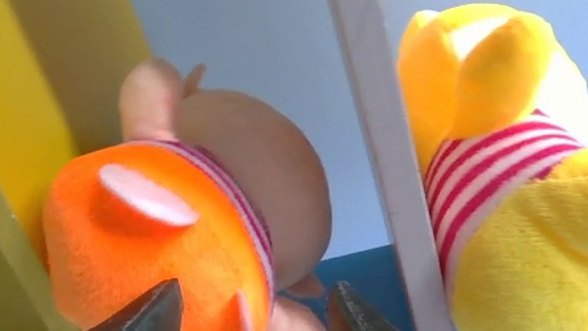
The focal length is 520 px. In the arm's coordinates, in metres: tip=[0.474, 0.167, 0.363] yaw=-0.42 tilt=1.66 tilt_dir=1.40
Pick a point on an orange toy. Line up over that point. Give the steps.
Orange toy: at (151, 209)
Spot straight below the gripper: (250, 291)
Gap right in the picture ≈ -0.029 m
Gap up in the picture ≈ 0.010 m
Picture right, in the arm's axes = (cos(yaw), sin(yaw)) = (cos(-0.42), sin(-0.42)) = (0.913, -0.408)
Picture up, in the arm's axes = (-sin(yaw), cos(yaw)) = (0.408, 0.913)
Move = gap right × picture right + gap up × picture up = -0.029 × (0.913, -0.408) + 0.010 × (0.408, 0.913) = (-0.022, 0.021) m
New position = tip + move = (0.474, 0.167) + (-0.022, 0.021) = (0.452, 0.188) m
Distance to move = √((-0.022)² + 0.021²) = 0.030 m
Already lined up (within 0.02 m)? 0.030 ≥ 0.02, so no
